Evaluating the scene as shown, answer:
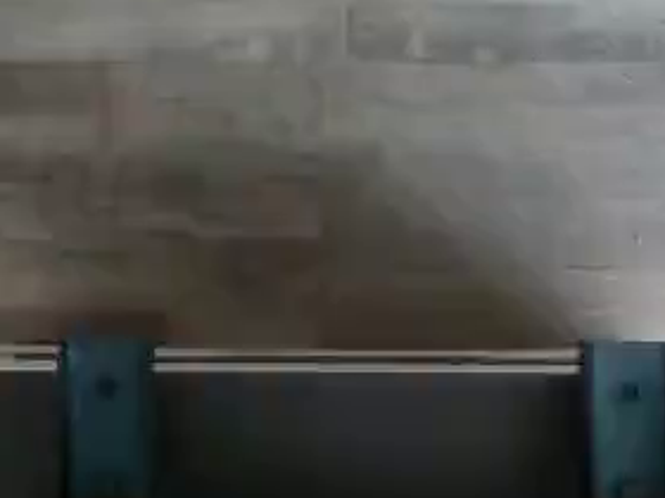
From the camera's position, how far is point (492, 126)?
981mm

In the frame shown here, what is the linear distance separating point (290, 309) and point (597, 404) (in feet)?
1.260

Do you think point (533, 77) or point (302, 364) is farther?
point (533, 77)

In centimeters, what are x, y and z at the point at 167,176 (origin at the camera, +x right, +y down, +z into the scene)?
(-11.4, -5.0, 98.3)

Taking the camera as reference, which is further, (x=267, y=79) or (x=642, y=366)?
(x=267, y=79)

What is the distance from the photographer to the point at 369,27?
0.976 metres

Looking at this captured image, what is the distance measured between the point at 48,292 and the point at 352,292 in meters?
0.211

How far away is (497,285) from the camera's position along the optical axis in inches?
39.01

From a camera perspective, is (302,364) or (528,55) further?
(528,55)

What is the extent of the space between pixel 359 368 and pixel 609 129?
383 millimetres

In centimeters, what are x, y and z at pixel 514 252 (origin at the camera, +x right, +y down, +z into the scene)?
(12.4, 0.2, 98.9)

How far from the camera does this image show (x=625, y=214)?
38.86 inches

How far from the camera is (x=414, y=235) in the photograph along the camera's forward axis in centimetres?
98.7

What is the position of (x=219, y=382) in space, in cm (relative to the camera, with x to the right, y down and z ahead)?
(-5.3, 6.2, 66.9)

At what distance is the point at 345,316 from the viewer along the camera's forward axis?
99.2 centimetres

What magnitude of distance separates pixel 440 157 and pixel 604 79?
0.123 meters

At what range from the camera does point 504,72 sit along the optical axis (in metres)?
0.979

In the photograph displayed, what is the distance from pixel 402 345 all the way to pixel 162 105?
0.768 ft

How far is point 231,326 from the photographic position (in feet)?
3.256

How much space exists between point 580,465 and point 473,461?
0.158ft

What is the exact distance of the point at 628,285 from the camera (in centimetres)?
99.1
